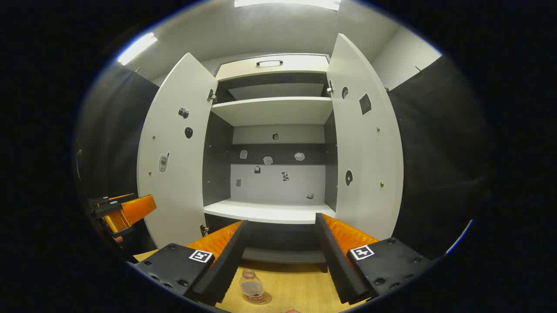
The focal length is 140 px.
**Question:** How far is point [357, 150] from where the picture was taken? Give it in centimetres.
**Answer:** 29.7 centimeters

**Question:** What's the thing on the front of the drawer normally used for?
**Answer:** Pulling the drawer open

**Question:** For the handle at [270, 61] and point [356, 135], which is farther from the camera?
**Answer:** The handle at [270, 61]

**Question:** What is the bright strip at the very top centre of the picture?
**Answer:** A ceiling light

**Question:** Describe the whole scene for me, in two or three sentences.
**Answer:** A white cabinet with both doors open stands in front of a gripper with black and orange fingers, and small dark and grey stickers or patches dot its doors and back panel. Its shelves look empty. Below is a light wood surface with a small clear or pale object on it, and bright lights are on overhead.

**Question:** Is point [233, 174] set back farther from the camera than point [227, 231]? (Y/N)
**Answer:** Y

